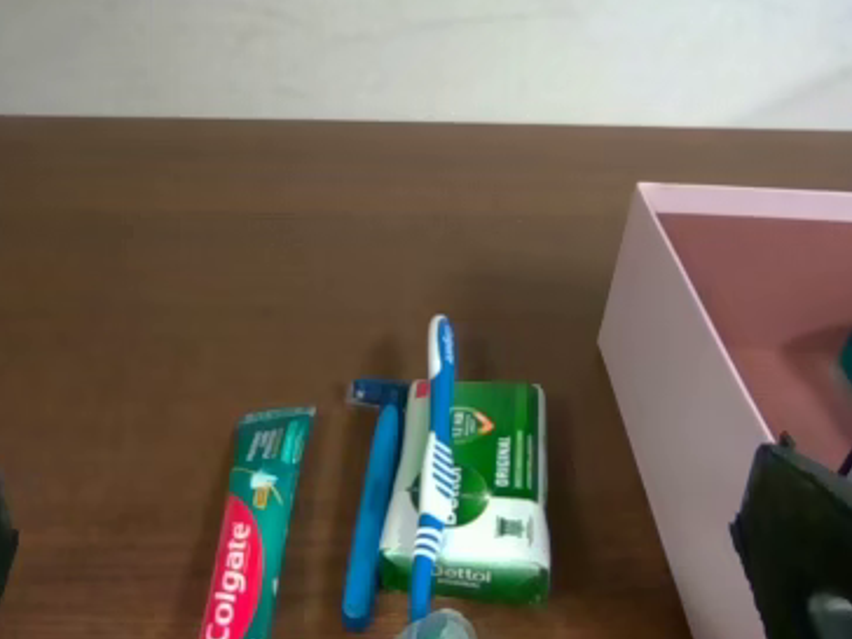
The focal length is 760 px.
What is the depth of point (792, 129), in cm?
64.6
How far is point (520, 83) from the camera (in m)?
0.614
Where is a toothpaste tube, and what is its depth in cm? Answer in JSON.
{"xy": [272, 431], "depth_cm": 31.1}
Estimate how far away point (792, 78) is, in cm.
61.9
